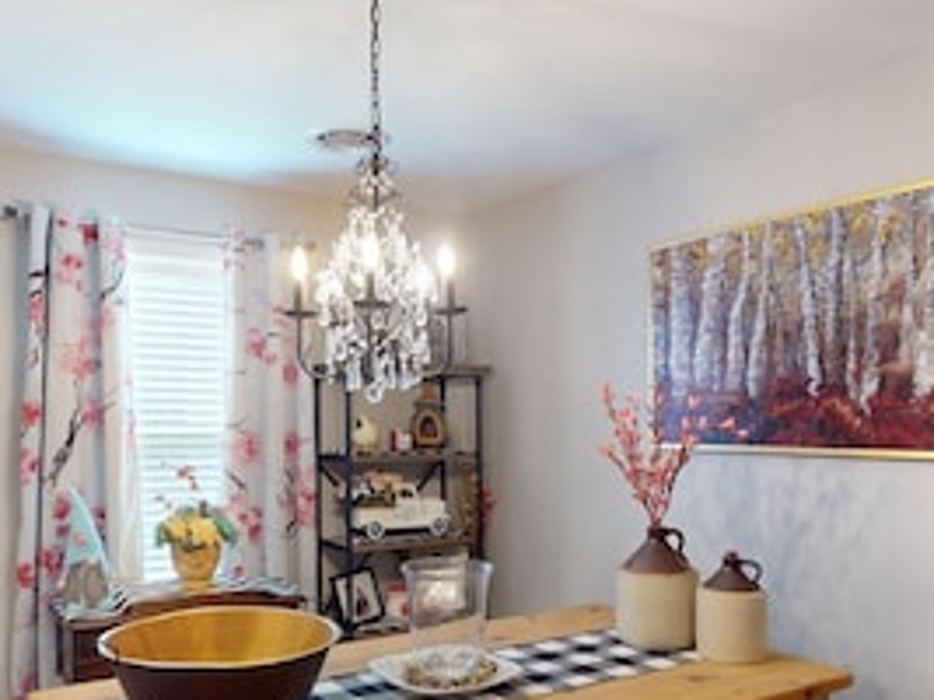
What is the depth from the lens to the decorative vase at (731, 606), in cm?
207.8
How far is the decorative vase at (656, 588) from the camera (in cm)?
219.3
